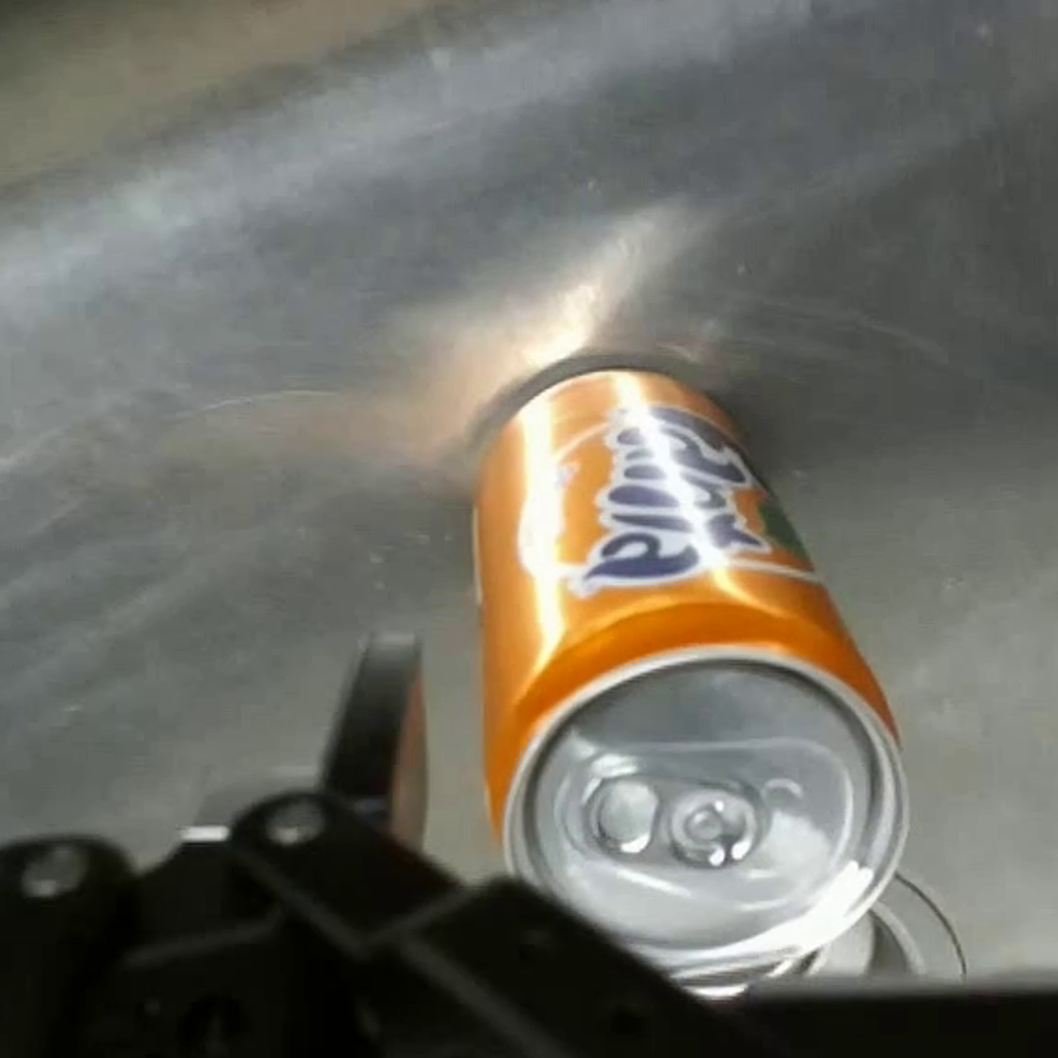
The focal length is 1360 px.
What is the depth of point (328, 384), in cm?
26.1
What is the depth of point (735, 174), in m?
0.247
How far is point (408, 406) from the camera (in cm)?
26.4
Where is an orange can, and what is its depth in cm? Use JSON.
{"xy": [698, 804], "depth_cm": 17.8}
